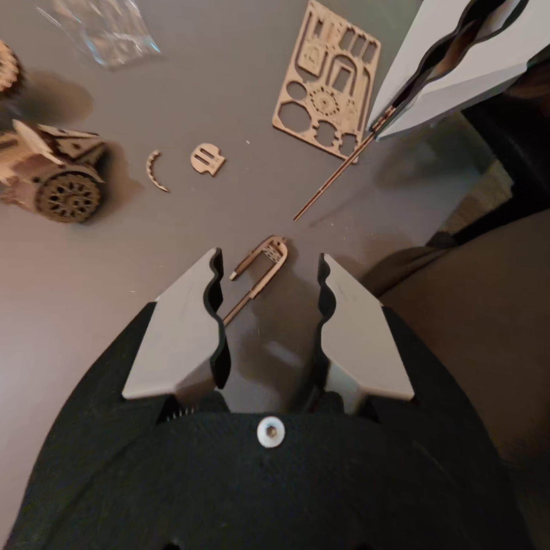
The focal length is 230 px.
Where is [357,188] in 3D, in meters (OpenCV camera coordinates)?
(0.082, -0.086, 0.228)

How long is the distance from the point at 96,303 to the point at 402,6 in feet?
1.541

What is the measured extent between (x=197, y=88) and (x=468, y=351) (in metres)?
0.282

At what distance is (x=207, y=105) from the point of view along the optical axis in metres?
0.198

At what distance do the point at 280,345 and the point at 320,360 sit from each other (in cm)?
10.9

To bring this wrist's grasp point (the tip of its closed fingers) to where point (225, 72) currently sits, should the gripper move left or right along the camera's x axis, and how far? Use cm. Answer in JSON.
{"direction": "left", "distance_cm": 4.5}

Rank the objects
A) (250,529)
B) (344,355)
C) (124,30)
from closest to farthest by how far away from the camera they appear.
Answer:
(250,529) → (344,355) → (124,30)

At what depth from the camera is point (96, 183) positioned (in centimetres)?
16.5

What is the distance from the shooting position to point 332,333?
0.259 feet

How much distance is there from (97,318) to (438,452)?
0.608ft

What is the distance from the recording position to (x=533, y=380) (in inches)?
4.50

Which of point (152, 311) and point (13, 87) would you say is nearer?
point (152, 311)

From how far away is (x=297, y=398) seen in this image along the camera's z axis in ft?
0.591

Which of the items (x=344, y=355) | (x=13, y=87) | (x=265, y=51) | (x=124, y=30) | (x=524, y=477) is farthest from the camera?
(x=265, y=51)

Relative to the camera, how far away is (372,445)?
0.158 ft

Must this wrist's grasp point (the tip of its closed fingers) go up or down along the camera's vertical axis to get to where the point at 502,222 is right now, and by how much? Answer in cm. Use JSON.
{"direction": "up", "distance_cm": 5.3}

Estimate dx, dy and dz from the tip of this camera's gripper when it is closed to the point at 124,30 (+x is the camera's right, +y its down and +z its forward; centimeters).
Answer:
(-12.1, -18.2, 3.3)

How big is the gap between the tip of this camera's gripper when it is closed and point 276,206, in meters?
0.067

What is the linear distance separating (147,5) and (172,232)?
200 millimetres

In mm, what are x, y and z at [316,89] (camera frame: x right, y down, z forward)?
(42, -185, 229)

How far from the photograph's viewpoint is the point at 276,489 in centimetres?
4.2

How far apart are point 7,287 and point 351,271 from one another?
0.247 m

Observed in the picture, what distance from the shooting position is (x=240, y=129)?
0.203 metres

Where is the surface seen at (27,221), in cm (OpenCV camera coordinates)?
(-16.2, -3.5, 15.1)

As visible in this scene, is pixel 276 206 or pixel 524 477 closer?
pixel 524 477

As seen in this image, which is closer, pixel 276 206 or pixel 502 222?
pixel 276 206

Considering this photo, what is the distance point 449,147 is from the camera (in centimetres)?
27.3
